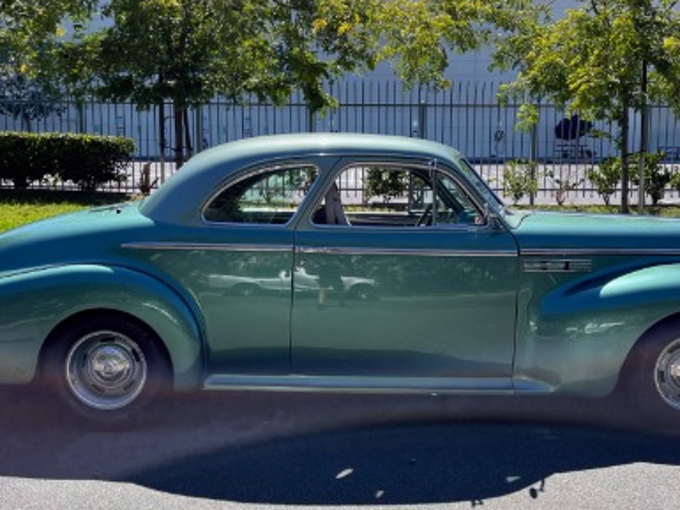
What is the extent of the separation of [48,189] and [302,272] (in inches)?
462

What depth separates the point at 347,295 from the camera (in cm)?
542

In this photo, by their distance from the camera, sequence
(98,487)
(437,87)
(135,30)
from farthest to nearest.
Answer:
1. (437,87)
2. (135,30)
3. (98,487)

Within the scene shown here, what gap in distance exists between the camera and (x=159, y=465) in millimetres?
5053

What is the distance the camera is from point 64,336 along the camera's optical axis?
547 centimetres

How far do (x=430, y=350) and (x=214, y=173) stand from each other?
5.45 feet

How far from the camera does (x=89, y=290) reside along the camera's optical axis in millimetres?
5340

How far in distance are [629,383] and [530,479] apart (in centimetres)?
110

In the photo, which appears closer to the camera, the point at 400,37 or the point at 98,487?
the point at 98,487

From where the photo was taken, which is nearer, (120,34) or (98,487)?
(98,487)

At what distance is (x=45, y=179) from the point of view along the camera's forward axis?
16202 millimetres

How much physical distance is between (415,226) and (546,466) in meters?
1.57

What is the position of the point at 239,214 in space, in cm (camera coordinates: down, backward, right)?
(-24, -558, -60)

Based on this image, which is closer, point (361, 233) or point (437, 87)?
point (361, 233)

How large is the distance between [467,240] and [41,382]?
2647 mm

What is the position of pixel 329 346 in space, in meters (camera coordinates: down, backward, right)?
(0.54, -5.47, -0.06)

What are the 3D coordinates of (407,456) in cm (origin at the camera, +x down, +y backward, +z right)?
(113, -519, 38)

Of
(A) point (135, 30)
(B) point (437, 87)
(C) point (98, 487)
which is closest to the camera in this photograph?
(C) point (98, 487)

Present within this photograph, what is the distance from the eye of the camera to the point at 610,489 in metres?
4.70

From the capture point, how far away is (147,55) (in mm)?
9525

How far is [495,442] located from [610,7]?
6248mm

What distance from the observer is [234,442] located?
542cm

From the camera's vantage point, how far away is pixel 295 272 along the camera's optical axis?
5425 millimetres
